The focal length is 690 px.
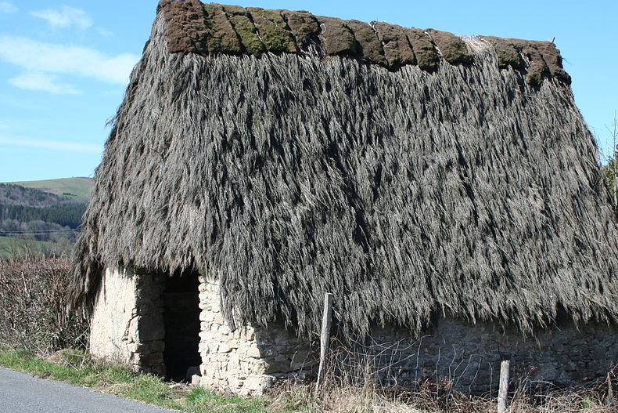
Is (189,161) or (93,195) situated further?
(93,195)

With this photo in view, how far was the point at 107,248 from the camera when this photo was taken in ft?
33.8

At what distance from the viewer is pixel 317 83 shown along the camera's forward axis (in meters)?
10.4

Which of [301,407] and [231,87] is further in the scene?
[231,87]

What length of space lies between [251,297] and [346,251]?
1.50 m

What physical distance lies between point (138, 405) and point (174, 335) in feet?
13.1

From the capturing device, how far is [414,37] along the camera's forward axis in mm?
11807

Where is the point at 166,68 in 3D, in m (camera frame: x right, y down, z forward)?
(-1.99, -1.93, 9.77)

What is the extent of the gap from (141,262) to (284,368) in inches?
97.1

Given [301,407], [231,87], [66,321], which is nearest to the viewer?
[301,407]

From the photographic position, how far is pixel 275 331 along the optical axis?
836 centimetres

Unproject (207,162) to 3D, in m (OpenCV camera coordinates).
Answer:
(-1.27, -0.55, 8.77)

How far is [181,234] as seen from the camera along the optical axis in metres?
8.55

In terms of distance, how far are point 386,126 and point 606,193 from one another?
400 cm

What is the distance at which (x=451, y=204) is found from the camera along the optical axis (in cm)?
1007

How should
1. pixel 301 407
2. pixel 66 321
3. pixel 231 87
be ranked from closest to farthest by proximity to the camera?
pixel 301 407 < pixel 231 87 < pixel 66 321

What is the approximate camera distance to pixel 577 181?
36.7 feet

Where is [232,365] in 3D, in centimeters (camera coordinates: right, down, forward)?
(-94, 196, 864)

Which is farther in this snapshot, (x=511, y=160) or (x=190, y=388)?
(x=511, y=160)

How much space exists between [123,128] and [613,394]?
8.48 meters

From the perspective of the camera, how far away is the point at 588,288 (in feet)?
32.4

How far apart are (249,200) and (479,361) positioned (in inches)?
152

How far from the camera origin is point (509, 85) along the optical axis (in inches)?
474
